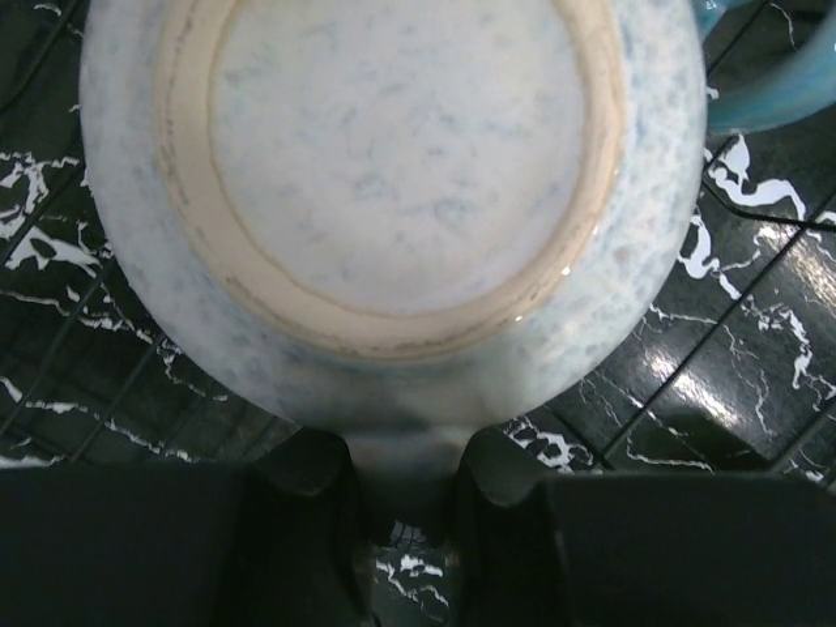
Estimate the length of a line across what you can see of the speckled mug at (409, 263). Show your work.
True span ~ 8.5 cm
Endpoints: (120, 263), (672, 263)
Apparent span = 672 - 120 = 552 px
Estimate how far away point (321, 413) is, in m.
0.081
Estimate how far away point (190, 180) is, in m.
0.064
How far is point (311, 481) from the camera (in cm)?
6.8
